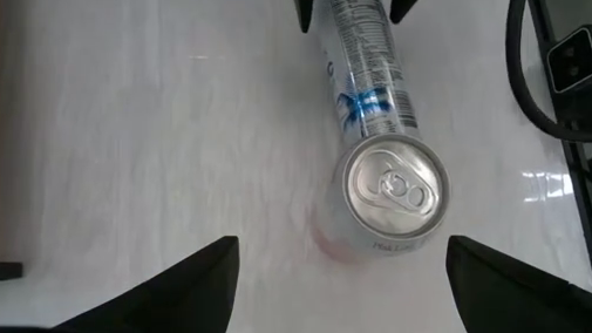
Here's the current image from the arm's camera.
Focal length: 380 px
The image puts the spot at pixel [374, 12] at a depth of 29 centimetres.
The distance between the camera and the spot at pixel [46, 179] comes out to 30 centimetres.
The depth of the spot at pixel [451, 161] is 32 centimetres.
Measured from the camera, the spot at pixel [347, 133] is 28 centimetres away.
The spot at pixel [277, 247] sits 29 centimetres from the camera.
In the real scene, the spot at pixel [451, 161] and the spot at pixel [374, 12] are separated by 14 centimetres, point to point.
